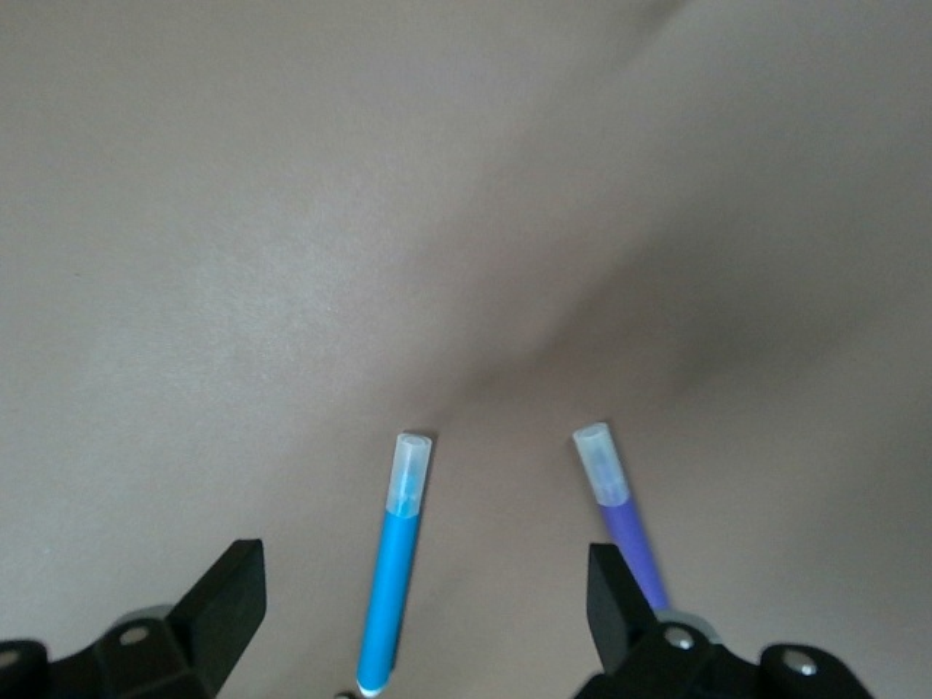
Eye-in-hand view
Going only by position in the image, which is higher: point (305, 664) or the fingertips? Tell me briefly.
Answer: In the image, the fingertips appear higher than point (305, 664).
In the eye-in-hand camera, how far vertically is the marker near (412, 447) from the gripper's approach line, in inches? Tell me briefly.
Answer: 0.3in up.
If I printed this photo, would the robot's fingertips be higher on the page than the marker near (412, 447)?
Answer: No.
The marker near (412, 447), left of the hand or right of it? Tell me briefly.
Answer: Left, I think.
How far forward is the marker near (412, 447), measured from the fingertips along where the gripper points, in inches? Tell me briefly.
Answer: About 3.4in, forward only.
